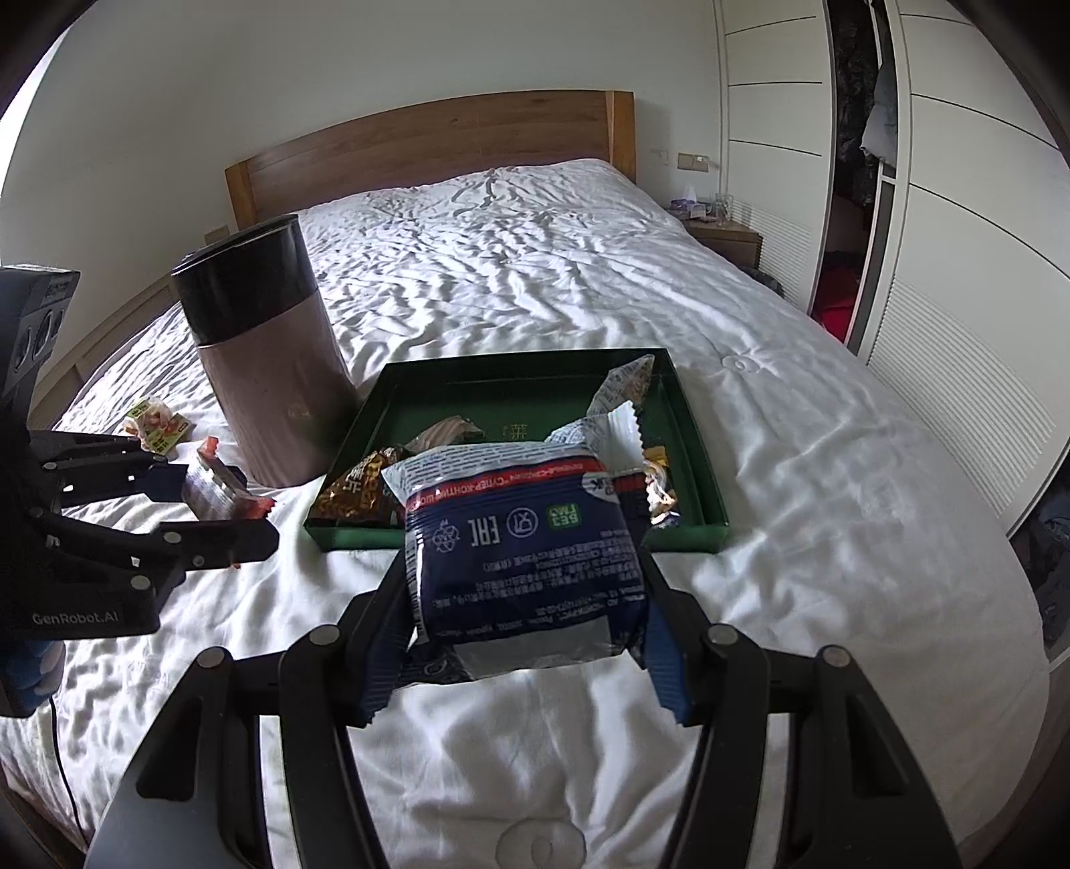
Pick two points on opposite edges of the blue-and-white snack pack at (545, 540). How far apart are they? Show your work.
Actual size ≈ 5.6 cm
Edges: (405, 554), (628, 533)
Size in pixels = √((628 - 405)² + (554 - 533)²) = 224 px
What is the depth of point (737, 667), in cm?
6.2
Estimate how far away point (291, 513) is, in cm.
30.6
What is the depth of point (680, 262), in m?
0.648
